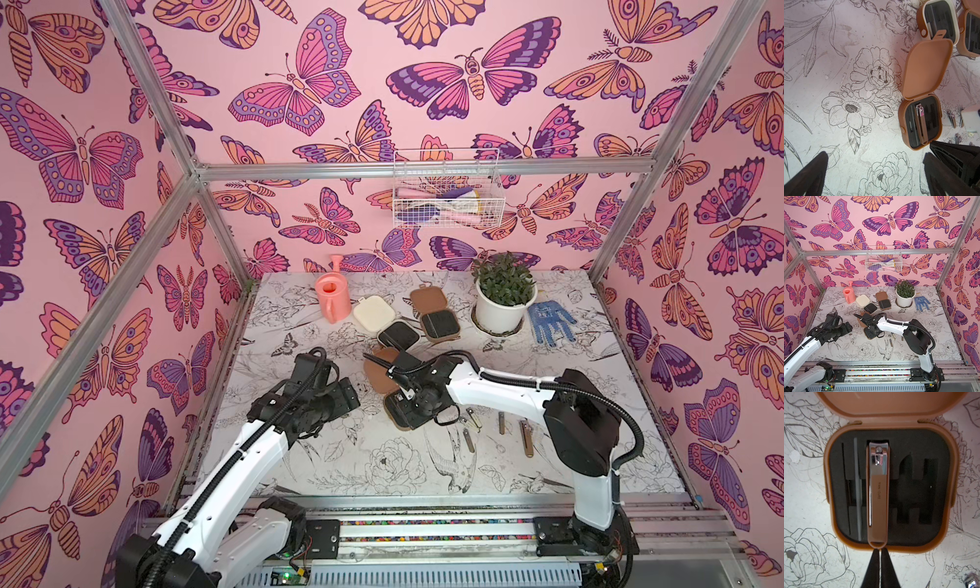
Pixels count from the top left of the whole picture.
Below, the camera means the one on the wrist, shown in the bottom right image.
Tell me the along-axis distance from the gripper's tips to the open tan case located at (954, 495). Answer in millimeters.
Close to 25 millimeters.
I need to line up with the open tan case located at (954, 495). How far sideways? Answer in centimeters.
Probably 6.3 centimeters to the right.
